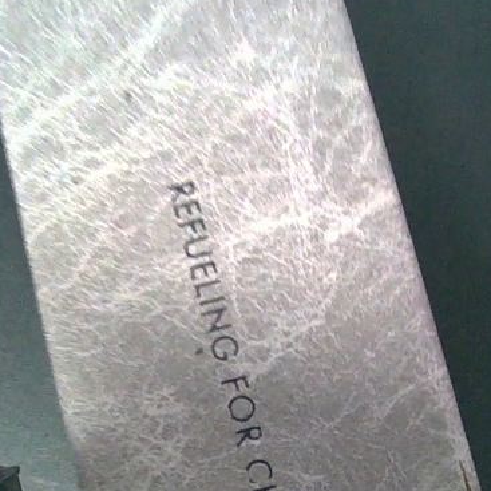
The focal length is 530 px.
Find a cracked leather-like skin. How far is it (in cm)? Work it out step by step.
Location: (147, 103)
Edges: (49, 354), (419, 272)
Span in the image = sqrt((419 - 49)^2 + (354 - 272)^2) = 379 px
True span: about 6.4 cm
Depth = focal length * true span / span in the image = 530 * 6.4 / 379 = 8.9 cm
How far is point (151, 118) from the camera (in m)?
0.09
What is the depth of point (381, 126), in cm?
12.1
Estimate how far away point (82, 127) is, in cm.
9.1
